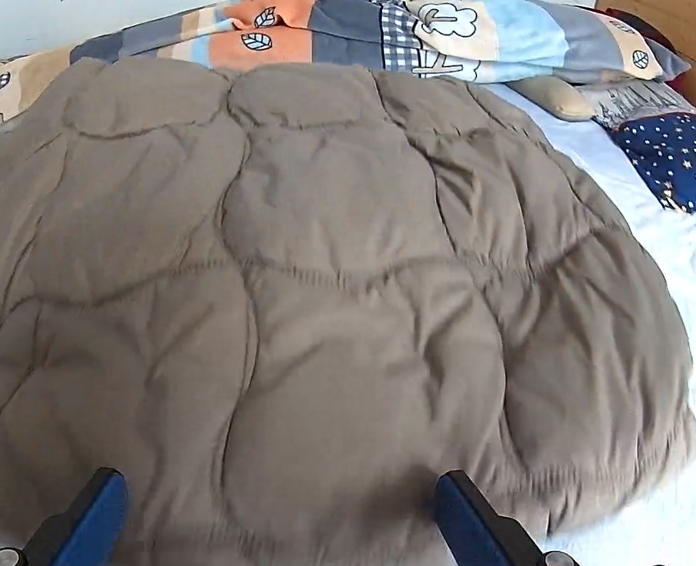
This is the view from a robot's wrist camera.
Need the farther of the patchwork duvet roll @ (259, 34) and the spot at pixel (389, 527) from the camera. The patchwork duvet roll @ (259, 34).
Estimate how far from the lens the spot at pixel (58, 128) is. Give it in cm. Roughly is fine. 19 centimetres.
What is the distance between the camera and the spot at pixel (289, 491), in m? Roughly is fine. 0.11 metres.
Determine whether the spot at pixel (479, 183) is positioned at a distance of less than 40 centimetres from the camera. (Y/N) Y.
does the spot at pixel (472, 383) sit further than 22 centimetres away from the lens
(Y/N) N.
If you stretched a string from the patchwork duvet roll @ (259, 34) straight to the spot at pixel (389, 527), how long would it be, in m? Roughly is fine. 0.74 metres.
